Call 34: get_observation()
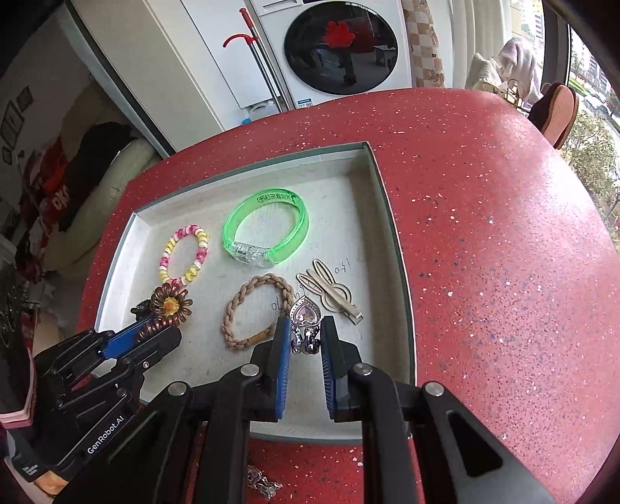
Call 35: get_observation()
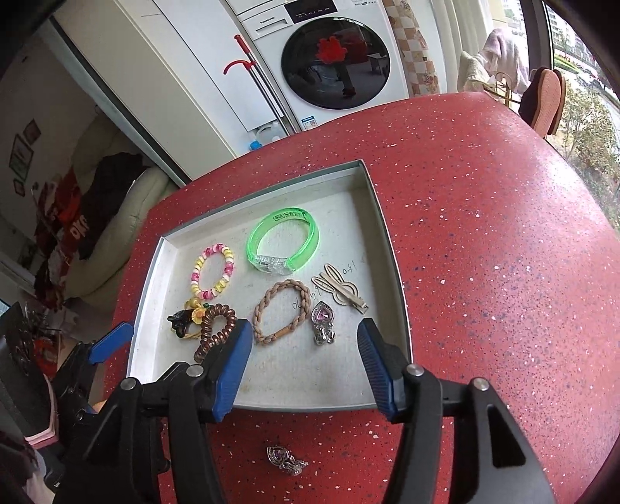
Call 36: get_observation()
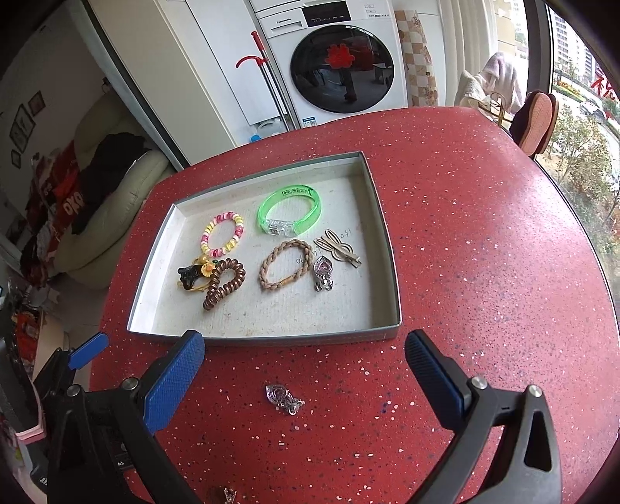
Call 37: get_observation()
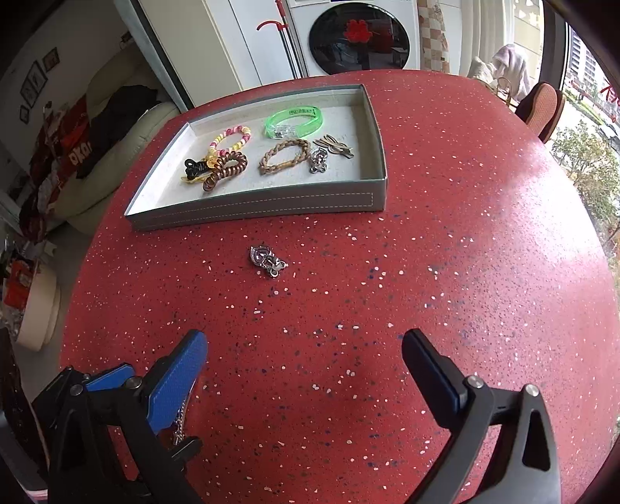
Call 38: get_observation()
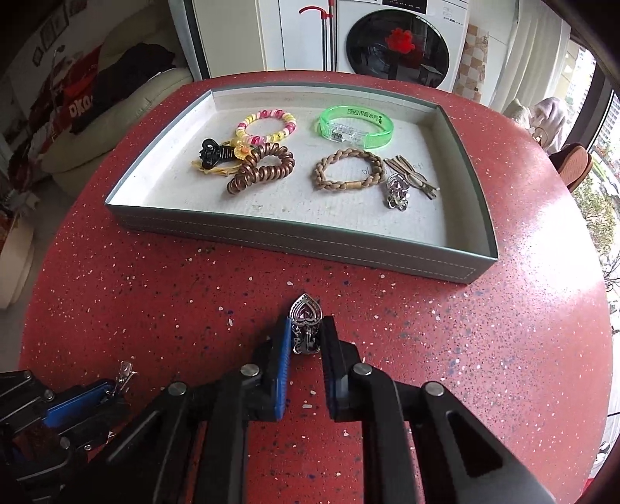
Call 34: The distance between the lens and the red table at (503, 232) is 14.0 cm.
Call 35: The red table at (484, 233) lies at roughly 16.2 cm from the camera.
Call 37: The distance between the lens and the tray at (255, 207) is 19.9 cm.
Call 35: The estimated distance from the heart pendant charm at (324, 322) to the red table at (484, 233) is 15.9 cm.
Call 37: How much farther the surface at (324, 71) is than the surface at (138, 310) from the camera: 71.3 cm.
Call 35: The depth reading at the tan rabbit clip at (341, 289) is 18.5 cm.
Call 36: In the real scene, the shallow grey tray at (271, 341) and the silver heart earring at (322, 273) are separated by 7.7 cm, point to point.
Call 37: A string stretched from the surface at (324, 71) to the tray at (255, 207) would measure 117.8 cm.
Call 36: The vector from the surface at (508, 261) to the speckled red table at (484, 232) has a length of 4.1 cm.
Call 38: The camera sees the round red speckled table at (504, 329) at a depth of 11.8 cm.
